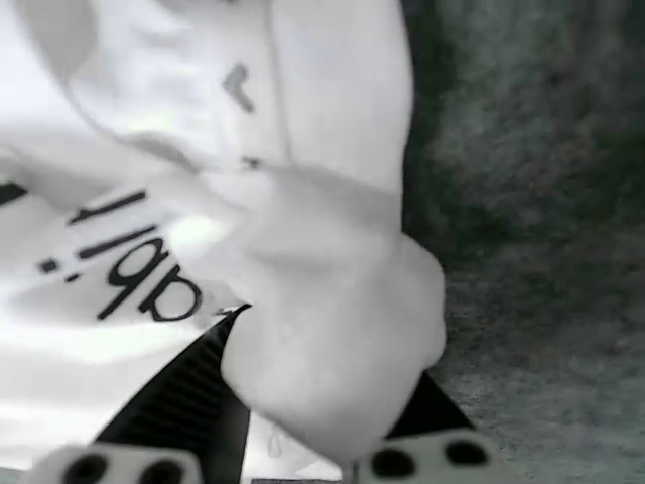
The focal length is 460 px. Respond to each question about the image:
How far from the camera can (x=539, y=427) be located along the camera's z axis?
0.586 feet

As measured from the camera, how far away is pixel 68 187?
0.142 meters

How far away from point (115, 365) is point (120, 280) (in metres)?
0.046

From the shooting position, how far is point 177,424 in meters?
0.103

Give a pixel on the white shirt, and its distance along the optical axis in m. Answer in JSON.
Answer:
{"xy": [303, 292], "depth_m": 0.137}

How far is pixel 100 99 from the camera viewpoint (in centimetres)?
12.8

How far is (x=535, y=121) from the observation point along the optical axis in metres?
0.087

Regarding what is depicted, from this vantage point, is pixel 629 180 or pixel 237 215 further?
pixel 237 215

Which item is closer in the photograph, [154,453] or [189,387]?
[154,453]

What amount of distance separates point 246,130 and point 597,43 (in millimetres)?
83

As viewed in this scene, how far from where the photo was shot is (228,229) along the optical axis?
144 millimetres

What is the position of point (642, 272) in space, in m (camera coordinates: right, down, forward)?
(0.082, 0.009, 0.114)

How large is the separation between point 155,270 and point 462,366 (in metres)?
0.108

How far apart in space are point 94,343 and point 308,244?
0.102 m

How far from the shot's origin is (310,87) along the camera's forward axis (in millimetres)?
119

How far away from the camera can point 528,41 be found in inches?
3.05

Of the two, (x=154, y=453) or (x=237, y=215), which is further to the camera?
(x=237, y=215)

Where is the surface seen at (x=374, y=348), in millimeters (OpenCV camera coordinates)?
(18, 31, 128)
